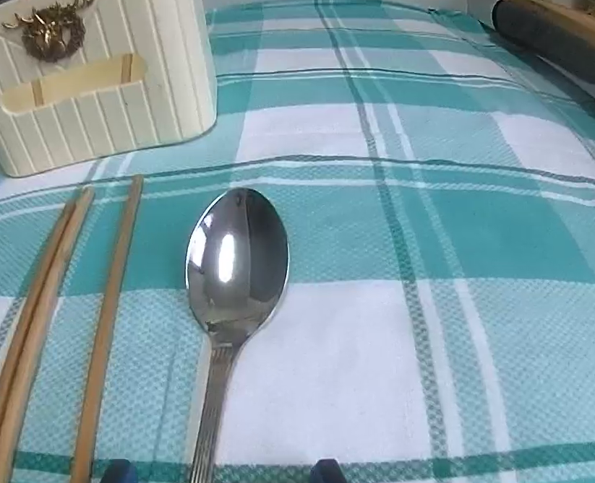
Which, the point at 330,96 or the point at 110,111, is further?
the point at 330,96

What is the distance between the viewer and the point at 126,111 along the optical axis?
255mm

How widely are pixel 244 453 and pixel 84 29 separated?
23.6 cm

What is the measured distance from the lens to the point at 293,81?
35.5 centimetres

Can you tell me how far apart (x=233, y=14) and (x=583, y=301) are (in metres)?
0.605

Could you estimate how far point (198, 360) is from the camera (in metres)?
0.147

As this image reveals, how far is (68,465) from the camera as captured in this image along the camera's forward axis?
114 mm

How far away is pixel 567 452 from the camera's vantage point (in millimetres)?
116

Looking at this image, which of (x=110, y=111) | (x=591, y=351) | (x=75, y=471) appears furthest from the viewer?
(x=110, y=111)

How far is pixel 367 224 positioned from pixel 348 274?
3.5 centimetres

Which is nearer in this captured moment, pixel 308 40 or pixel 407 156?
pixel 407 156

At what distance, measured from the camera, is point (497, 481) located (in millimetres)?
111

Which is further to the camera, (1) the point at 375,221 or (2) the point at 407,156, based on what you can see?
(2) the point at 407,156

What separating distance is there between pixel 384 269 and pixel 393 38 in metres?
0.398

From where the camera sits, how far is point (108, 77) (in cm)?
24.0

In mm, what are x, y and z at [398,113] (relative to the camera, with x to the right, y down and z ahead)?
(72, -92, 301)

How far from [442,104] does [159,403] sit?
11.49 inches

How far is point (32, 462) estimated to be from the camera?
4.46 inches

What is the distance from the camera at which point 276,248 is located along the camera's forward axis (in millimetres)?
168

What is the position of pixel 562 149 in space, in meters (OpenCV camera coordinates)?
(0.193, -0.078, 0.278)

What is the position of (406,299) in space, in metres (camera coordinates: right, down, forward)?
(0.042, 0.021, 0.168)

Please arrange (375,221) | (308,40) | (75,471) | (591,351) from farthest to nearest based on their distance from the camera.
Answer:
(308,40) → (375,221) → (591,351) → (75,471)

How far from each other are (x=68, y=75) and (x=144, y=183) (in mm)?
87
